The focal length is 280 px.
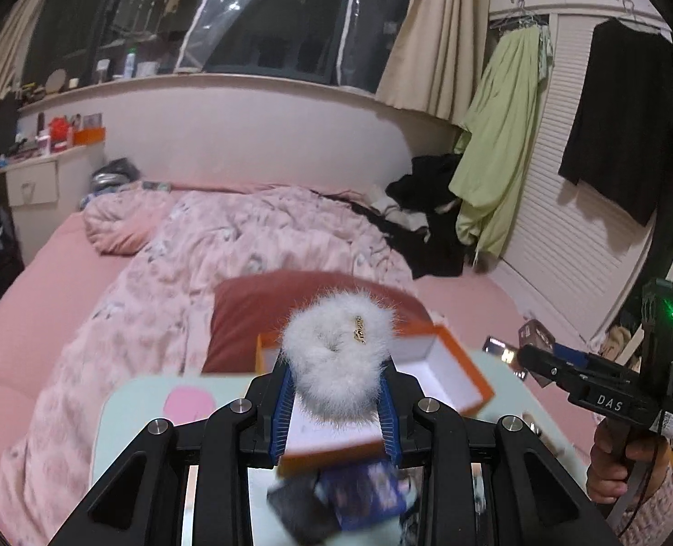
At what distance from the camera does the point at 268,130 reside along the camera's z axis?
114.7 centimetres

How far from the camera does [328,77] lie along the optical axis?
1.11 m

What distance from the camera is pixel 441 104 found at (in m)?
1.15

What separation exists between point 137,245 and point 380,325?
2.645 feet

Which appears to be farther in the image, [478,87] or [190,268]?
[478,87]

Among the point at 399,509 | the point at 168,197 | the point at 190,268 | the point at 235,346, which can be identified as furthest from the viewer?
the point at 168,197

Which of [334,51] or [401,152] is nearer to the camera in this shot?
[334,51]

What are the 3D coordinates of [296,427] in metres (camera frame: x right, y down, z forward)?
(-0.041, 0.159, 0.256)

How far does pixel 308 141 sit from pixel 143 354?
1158 mm

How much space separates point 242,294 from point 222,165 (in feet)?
3.39

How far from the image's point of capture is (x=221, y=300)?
0.40m

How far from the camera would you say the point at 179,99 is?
936 millimetres

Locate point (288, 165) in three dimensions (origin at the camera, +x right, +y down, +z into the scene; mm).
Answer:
(-227, -518, 1263)

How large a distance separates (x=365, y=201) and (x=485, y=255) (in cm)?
65.4

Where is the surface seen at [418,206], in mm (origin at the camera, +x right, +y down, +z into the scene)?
(410, -330, 1333)

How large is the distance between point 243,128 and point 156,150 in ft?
1.43

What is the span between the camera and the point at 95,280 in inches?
21.05

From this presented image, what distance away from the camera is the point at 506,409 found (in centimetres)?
32.0

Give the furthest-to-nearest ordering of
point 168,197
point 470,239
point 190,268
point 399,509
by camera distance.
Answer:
point 470,239
point 168,197
point 190,268
point 399,509

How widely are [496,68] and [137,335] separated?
5.091 ft

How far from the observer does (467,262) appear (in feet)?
3.88

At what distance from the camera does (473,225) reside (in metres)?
1.08

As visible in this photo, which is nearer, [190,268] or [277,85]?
[190,268]
